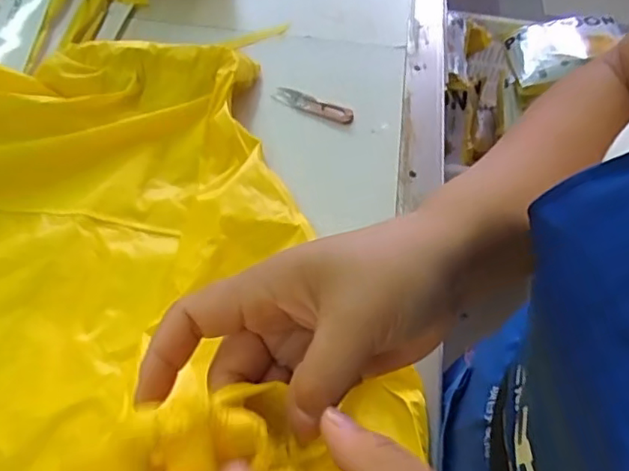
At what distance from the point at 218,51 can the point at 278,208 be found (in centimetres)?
23.3

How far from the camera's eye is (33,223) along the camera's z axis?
565 mm

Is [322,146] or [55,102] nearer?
[55,102]

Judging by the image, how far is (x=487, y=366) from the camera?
1.297 ft

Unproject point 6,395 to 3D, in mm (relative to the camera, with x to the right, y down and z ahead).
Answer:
(-246, 129, 471)

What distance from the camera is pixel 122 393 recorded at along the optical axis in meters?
0.47

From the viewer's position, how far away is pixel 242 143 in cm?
62.8

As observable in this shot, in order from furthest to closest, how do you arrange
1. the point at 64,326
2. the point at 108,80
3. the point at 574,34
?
1. the point at 574,34
2. the point at 108,80
3. the point at 64,326

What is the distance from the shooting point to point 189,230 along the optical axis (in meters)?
0.55

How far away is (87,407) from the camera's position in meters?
0.46

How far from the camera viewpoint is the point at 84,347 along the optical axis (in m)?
0.50

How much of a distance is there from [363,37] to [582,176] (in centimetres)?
65.2

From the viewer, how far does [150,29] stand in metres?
0.82

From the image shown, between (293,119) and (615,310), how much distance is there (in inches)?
21.42

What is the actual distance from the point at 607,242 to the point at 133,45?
0.60 meters

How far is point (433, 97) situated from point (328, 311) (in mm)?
575

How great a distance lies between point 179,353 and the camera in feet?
0.77

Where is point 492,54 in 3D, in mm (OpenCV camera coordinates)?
(539, -548, 1785)

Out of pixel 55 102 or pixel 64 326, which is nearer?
pixel 64 326

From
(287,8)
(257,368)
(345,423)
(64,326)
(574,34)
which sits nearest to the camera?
(345,423)

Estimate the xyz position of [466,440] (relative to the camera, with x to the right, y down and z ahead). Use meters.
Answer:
(0.101, 0.136, 0.384)

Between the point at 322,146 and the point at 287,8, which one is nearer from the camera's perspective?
the point at 322,146

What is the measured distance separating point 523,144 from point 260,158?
13.49 inches
